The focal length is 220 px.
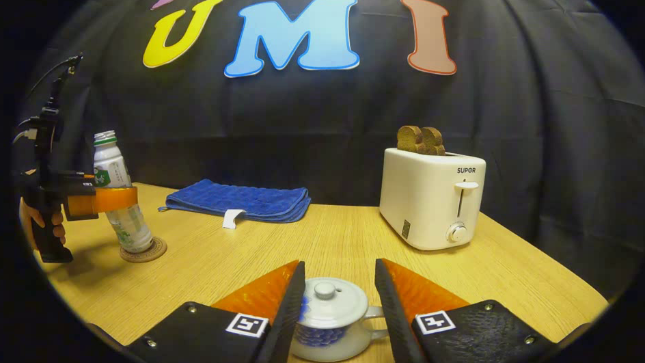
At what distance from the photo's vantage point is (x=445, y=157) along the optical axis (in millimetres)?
283

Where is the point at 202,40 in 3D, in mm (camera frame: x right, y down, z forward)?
(-375, -475, 451)

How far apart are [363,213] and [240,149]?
14.09 inches

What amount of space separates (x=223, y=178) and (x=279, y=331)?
56.5 cm

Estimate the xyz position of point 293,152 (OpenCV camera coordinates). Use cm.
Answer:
(-7.2, -7.9, 52.9)

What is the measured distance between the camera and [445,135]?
19.63 inches

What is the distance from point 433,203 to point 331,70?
0.41m

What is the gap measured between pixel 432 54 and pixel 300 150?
1.565 feet

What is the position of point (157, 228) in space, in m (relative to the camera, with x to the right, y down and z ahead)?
(-0.327, 0.111, 0.330)

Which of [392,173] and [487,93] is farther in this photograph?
[487,93]

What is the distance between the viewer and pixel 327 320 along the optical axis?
100mm

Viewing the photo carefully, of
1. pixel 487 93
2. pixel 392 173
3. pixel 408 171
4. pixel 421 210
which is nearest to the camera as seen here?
pixel 421 210

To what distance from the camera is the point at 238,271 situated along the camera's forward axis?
252mm

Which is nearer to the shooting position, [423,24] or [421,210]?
[421,210]

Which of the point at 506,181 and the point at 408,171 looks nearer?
the point at 408,171

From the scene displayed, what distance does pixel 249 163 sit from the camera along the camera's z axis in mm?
544

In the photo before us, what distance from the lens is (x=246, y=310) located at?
0.263 feet

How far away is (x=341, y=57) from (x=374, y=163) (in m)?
0.31

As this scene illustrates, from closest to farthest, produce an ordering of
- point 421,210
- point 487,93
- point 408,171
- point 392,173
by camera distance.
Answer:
point 421,210 → point 408,171 → point 392,173 → point 487,93

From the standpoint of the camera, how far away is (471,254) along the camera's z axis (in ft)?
0.88

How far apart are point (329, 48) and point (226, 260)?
1.830 feet

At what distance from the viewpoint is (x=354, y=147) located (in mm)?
517

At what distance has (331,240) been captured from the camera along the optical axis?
1.176 feet
